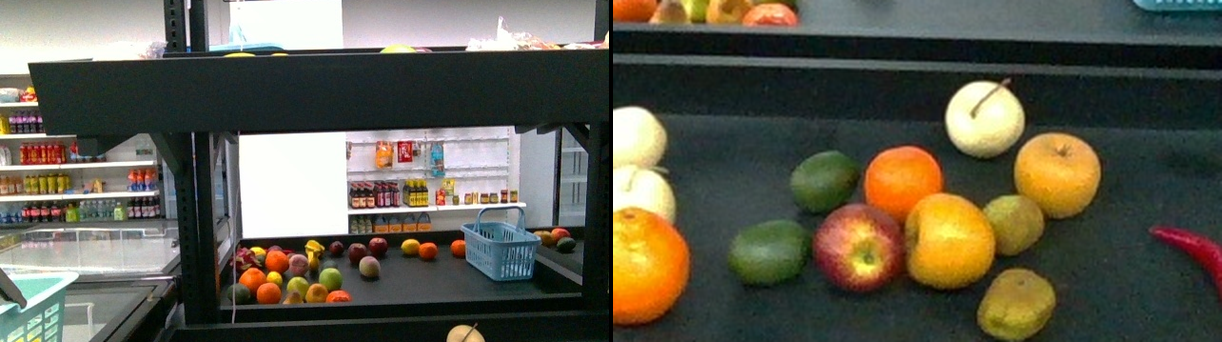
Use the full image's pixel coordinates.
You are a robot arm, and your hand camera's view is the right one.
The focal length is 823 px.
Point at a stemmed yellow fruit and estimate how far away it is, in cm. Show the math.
Pixel: (1058, 173)
Edge pixels: (1058, 132), (1058, 219)
Span in the image = 219 - 132 = 87 px
True span ≈ 8.9 cm
Depth = focal length × true span / span in the image = 823 × 8.9 / 87 = 84.2 cm
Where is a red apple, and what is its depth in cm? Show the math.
Pixel: (859, 248)
Edge pixels: (813, 248), (904, 248)
Span in the image = 904 - 813 = 91 px
True span ≈ 8.2 cm
Depth = focal length × true span / span in the image = 823 × 8.2 / 91 = 74.2 cm
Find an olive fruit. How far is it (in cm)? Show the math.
Pixel: (1013, 223)
Edge pixels: (1008, 195), (1025, 251)
Span in the image = √((1025 - 1008)² + (251 - 195)²) = 59 px
True span ≈ 5.4 cm
Depth = focal length × true span / span in the image = 823 × 5.4 / 59 = 75.3 cm
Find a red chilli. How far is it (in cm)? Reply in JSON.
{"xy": [1217, 271], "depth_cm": 74.7}
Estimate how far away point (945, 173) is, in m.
0.93
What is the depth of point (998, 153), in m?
0.94
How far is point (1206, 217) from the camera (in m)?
0.85
